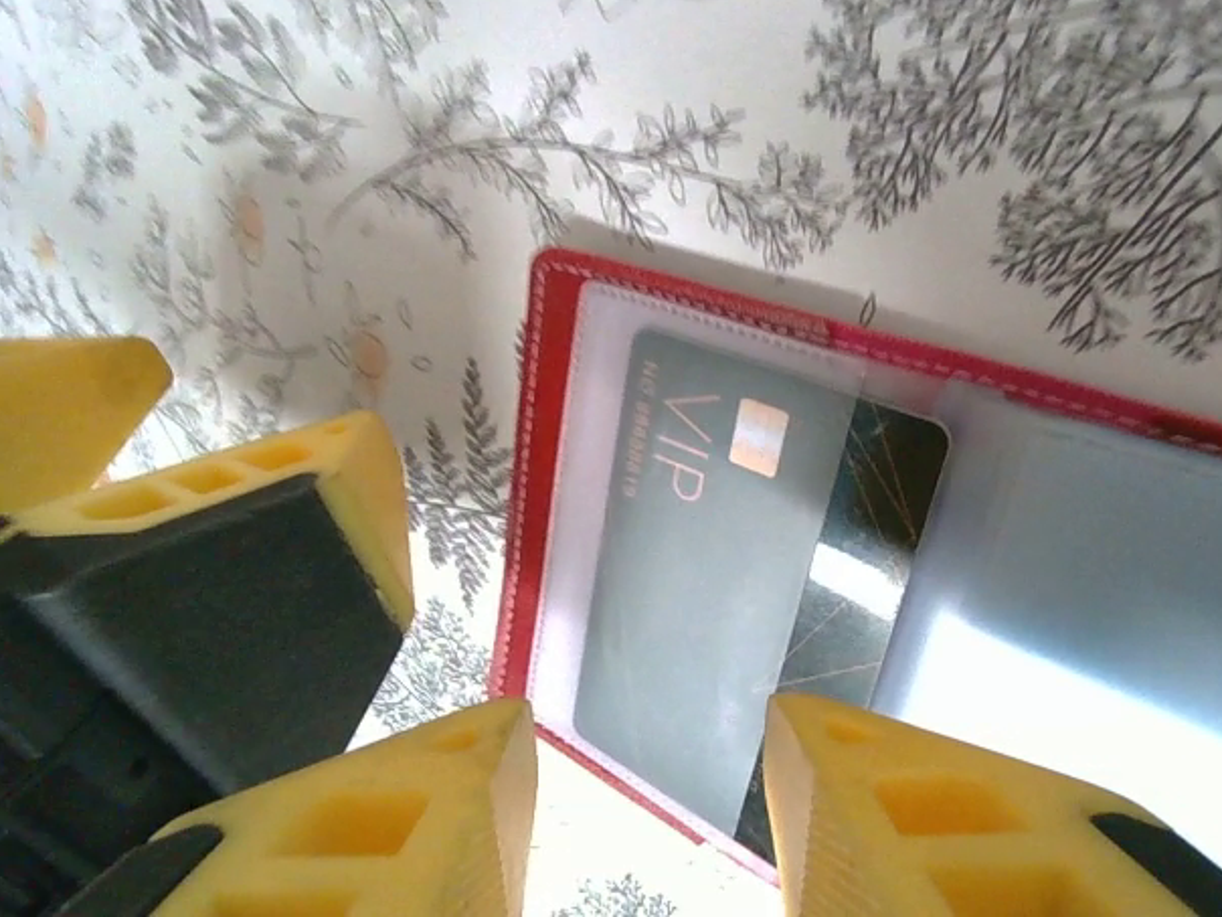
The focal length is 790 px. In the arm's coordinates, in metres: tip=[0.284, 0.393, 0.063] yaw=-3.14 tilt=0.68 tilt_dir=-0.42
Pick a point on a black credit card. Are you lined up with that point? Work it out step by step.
Black credit card: at (747, 553)
Spot straight below the gripper: (820, 600)
Error right in the picture ≈ -0.014 m
Error up in the picture ≈ 0.006 m
Picture right, in the arm's axes = (cos(yaw), sin(yaw)) = (cos(-3.14), sin(-3.14)) = (-1.000, -0.002)
Picture up, in the arm's axes = (-sin(yaw), cos(yaw)) = (0.002, -1.000)
Move = error right × picture right + error up × picture up = -0.014 × (-1.000, -0.002) + 0.006 × (0.002, -1.000) = (0.014, -0.006) m
Goal = tip + move = (0.284, 0.393) + (0.014, -0.006) = (0.298, 0.387) m
Distance to move = √(0.014² + (-0.006)²) = 0.015 m
Lined up (within 0.02 m)? 0.015 < 0.02, so yes
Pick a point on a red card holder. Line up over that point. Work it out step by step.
Red card holder: at (545, 472)
Spot straight below the gripper: (820, 600)
Error right in the picture ≈ -0.061 m
Error up in the picture ≈ 0.014 m
Picture right, in the arm's axes = (cos(yaw), sin(yaw)) = (cos(-3.14), sin(-3.14)) = (-1.000, -0.002)
Picture up, in the arm's axes = (-sin(yaw), cos(yaw)) = (0.002, -1.000)
Move = error right × picture right + error up × picture up = -0.061 × (-1.000, -0.002) + 0.014 × (0.002, -1.000) = (0.061, -0.014) m
Goal = tip + move = (0.284, 0.393) + (0.061, -0.014) = (0.345, 0.379) m
Distance to move = √(0.061² + (-0.014)²) = 0.063 m
Lined up before moving (within 0.02 m)? 0.063 ≥ 0.02, so no
